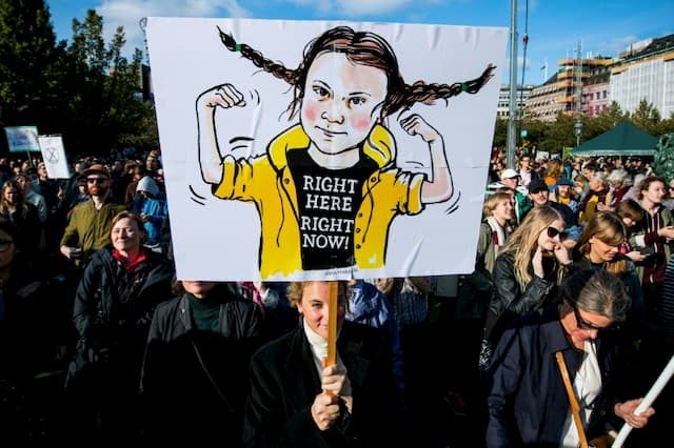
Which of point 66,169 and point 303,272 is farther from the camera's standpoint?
point 66,169

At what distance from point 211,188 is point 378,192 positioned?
2.08 feet

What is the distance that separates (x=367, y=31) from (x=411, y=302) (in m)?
2.89

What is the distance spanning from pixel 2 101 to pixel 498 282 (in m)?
30.2

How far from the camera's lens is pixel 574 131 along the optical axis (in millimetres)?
48562

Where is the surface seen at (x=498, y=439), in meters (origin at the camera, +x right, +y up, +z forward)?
(0.75, -1.00, 2.43)

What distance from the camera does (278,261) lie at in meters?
2.02

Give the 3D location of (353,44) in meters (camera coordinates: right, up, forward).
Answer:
(0.06, 0.64, 1.86)

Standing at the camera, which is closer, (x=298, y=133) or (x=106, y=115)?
(x=298, y=133)

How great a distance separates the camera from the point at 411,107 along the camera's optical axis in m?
1.97

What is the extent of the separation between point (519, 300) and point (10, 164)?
57.5 ft

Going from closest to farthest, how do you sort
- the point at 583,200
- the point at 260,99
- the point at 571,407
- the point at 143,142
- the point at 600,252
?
the point at 260,99 < the point at 571,407 < the point at 600,252 < the point at 583,200 < the point at 143,142

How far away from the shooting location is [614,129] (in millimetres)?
22875

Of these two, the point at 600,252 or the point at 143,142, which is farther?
the point at 143,142

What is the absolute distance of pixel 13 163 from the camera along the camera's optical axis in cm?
1596

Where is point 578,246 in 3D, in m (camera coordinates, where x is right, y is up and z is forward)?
(1.96, -0.18, 4.23)

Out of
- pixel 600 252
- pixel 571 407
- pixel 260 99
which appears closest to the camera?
pixel 260 99

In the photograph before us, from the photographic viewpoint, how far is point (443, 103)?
1983 mm

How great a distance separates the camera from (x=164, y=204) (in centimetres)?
718

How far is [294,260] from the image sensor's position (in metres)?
2.04

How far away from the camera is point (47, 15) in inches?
1253

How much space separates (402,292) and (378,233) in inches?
92.7

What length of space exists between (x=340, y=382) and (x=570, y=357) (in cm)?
126
